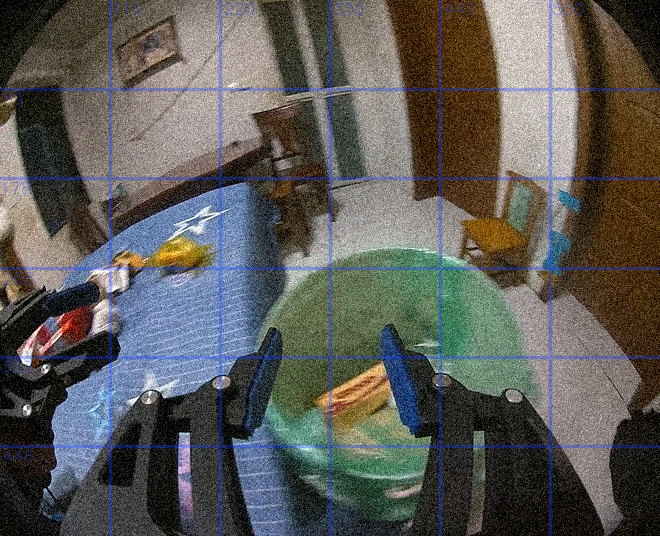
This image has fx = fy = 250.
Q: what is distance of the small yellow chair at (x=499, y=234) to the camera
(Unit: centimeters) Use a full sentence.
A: Along the camera's viewing axis, the small yellow chair at (x=499, y=234) is 95.2cm out.
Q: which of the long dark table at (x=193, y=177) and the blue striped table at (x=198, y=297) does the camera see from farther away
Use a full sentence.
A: Checking the long dark table at (x=193, y=177) against the blue striped table at (x=198, y=297), the farther from the camera turns out to be the long dark table.
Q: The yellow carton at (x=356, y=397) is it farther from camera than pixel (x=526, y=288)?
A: Nope
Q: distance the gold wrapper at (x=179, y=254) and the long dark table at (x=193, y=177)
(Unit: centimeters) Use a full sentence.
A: The 3D distance between the gold wrapper at (x=179, y=254) and the long dark table at (x=193, y=177) comes to 85.9cm.
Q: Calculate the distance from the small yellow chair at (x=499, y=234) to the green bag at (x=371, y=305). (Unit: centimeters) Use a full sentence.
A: Taking depth into account, the small yellow chair at (x=499, y=234) and the green bag at (x=371, y=305) are 97.0cm apart.
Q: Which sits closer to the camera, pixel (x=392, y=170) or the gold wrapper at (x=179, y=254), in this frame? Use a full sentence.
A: Of pixel (x=392, y=170) and the gold wrapper at (x=179, y=254), the camera is closer to the gold wrapper at (x=179, y=254).
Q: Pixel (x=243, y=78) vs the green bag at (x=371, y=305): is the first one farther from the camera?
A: Yep
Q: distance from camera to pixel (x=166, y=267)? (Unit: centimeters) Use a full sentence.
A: Pixel (x=166, y=267) is at a depth of 33.5cm.
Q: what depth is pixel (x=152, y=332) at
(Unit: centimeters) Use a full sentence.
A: The picture puts pixel (x=152, y=332) at a depth of 24.4cm.
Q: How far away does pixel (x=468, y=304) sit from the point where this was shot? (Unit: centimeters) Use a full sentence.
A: The picture puts pixel (x=468, y=304) at a depth of 23.8cm.
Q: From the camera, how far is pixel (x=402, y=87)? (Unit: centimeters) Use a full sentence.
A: From the viewpoint of this photo, pixel (x=402, y=87) is 143.1cm away.
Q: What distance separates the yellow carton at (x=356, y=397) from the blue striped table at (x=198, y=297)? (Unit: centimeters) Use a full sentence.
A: The estimated distance from the blue striped table at (x=198, y=297) to the yellow carton at (x=356, y=397) is 22.4cm.
